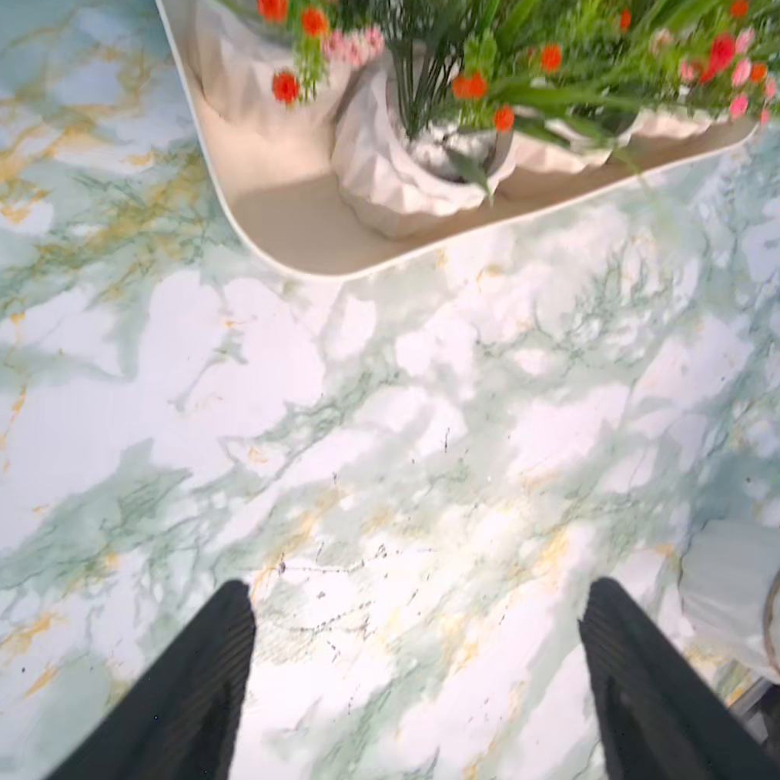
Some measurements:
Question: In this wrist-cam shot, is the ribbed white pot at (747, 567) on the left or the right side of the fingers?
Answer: right

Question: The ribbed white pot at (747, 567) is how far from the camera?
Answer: ~0.366 m

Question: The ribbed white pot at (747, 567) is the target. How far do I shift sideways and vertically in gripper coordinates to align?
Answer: 0.241 m to the right and 0.228 m down

